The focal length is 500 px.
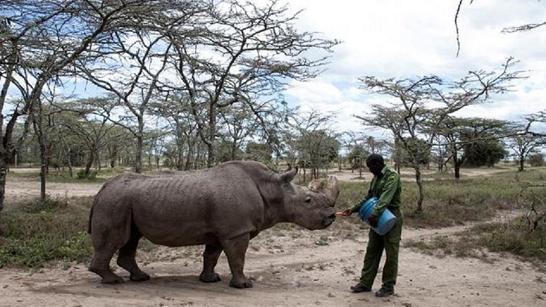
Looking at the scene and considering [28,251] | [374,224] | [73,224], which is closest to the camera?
[374,224]

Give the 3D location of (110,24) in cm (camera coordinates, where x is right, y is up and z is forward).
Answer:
(-287, 228, 891)

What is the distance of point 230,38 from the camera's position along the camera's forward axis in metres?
12.6

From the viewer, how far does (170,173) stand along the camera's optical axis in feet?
23.2

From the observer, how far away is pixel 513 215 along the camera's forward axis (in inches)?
640

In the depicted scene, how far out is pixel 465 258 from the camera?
964cm

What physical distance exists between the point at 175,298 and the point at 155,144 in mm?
30485

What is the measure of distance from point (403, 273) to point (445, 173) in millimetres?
35299

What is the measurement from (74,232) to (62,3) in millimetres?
4447

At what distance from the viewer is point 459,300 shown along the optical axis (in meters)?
6.64

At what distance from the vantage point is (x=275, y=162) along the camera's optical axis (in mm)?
18203

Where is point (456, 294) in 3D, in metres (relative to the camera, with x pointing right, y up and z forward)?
(2.55, -1.96, 6.99)

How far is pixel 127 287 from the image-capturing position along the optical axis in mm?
6341

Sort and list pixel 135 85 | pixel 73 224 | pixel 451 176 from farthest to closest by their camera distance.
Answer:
pixel 451 176 → pixel 135 85 → pixel 73 224

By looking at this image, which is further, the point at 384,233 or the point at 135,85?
the point at 135,85

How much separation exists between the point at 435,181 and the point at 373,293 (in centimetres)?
2597

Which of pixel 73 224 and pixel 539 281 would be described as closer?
pixel 539 281

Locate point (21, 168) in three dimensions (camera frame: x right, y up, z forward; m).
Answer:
(-25.16, -1.52, 50.37)

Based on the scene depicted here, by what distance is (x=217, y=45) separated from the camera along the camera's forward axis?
12.6m

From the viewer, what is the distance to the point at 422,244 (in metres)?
10.7

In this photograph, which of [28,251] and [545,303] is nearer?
[545,303]

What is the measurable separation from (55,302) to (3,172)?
19.1ft

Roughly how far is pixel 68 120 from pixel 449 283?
2108 cm
